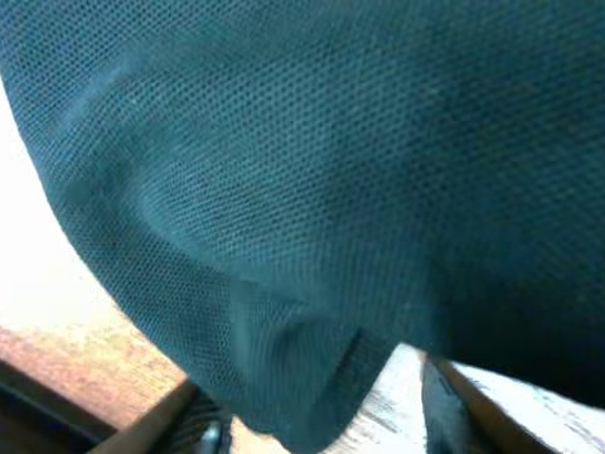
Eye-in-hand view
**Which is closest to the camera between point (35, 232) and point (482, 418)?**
Point (482, 418)

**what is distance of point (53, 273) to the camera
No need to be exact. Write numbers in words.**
One hundred seventeen millimetres

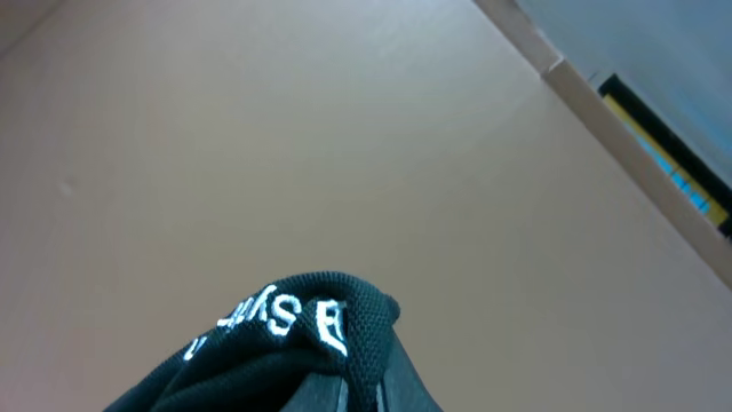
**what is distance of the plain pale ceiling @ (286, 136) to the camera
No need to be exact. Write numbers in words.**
Four hundred fifty-six millimetres

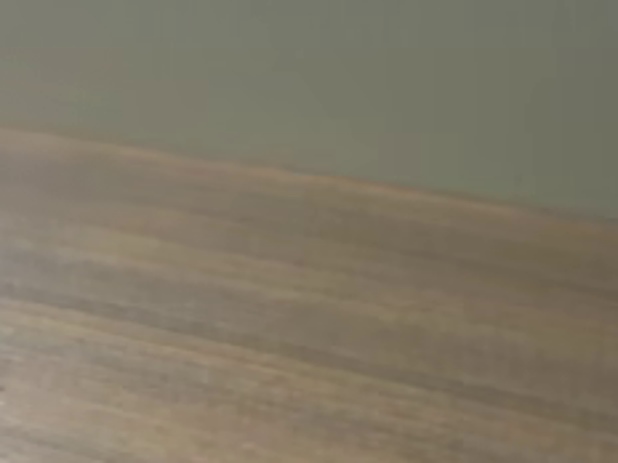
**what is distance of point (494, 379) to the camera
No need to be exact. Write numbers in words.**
Four hundred forty millimetres

